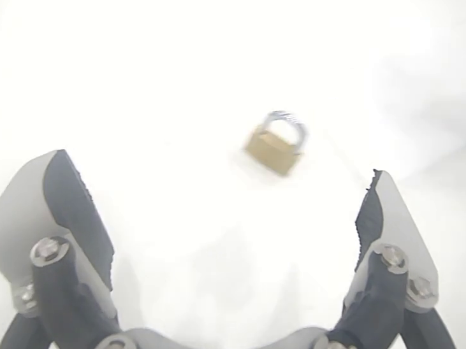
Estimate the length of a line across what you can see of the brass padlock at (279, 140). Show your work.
Real size ≈ 4.2 cm
Endpoints: (257, 126), (300, 155)
Size in pixels = √((300 − 257)² + (155 − 126)²) = 52 px
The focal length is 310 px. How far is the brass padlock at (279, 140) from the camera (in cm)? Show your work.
Distance from the camera = focal length × real size ÷ size in pixels = 310 × 4.2 ÷ 52 = 25.0 cm
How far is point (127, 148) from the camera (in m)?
0.250
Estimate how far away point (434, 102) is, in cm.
35.5
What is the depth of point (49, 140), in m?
0.239
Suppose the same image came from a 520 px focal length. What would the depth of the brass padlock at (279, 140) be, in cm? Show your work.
Distance from the camera = focal length × real size ÷ size in pixels = 520 × 4.2 ÷ 52 = 42.0 cm
